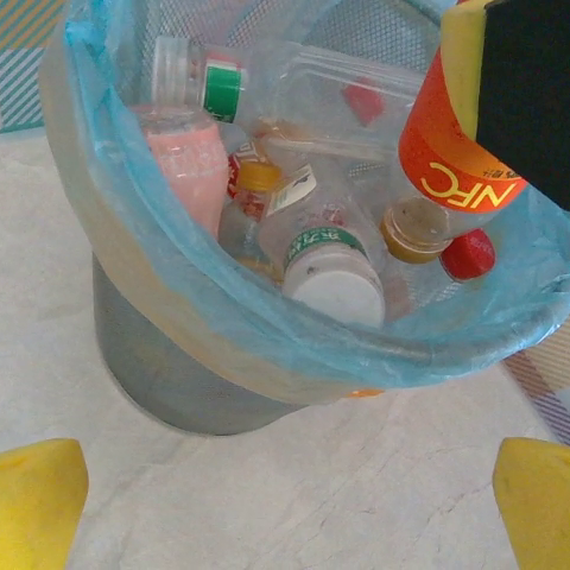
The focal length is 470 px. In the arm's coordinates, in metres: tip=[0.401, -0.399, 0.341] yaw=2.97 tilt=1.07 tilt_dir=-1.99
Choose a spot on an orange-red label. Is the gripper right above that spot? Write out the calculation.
Orange-red label: pixel (455, 143)
Spot straight below the gripper: (113, 547)
Offset right in the picture ≈ 0.063 m
Offset up in the picture ≈ 0.113 m
Picture right, in the arm's axes = (cos(yaw), sin(yaw)) = (cos(2.97), sin(2.97)) = (-0.985, 0.171)
Picture up, in the arm's axes = (-sin(yaw), cos(yaw)) = (-0.171, -0.985)
Move = offset right × picture right + offset up × picture up = 0.063 × (-0.985, 0.171) + 0.113 × (-0.171, -0.985) = (-0.081, -0.101) m
New position = tip + move = (0.401, -0.399) + (-0.081, -0.101) = (0.320, -0.500) m
Length of the move = √((-0.081)² + (-0.101)²) = 0.129 m
Lined up (within 0.02 m)? 0.129 ≥ 0.02, so no
